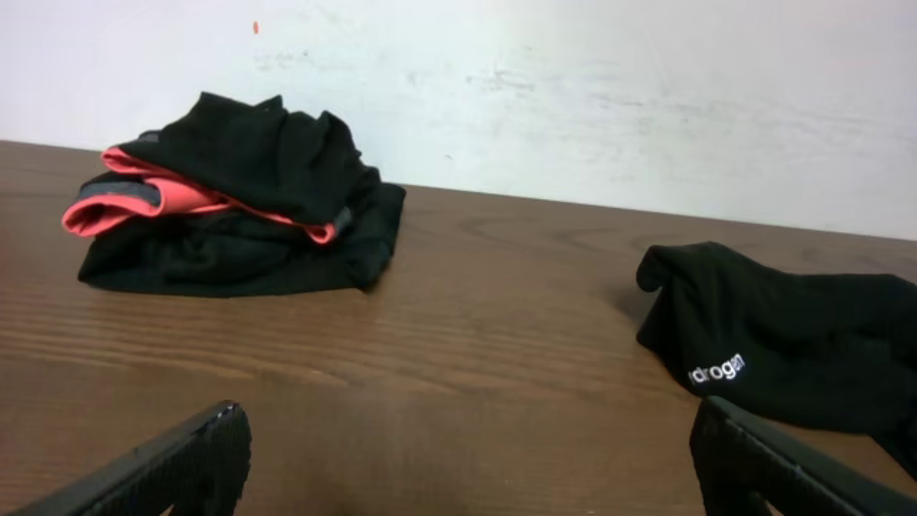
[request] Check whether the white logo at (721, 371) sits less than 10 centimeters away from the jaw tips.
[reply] no
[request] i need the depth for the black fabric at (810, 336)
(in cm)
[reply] 34
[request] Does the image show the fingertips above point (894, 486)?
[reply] yes
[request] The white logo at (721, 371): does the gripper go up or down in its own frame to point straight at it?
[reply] down
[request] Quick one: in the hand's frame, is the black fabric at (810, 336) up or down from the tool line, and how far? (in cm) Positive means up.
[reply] -13
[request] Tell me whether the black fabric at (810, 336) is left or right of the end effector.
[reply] right
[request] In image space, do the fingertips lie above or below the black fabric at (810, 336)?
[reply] below
